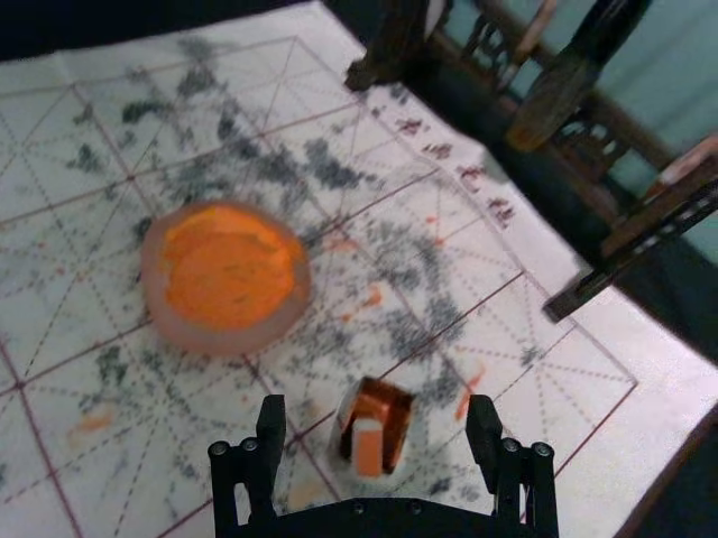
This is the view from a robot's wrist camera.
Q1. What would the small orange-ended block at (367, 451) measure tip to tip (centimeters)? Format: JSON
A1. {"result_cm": 2.0}

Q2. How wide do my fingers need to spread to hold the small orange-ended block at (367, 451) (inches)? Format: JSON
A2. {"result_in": 0.4}

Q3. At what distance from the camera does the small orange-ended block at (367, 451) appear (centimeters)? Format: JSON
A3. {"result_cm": 16.2}

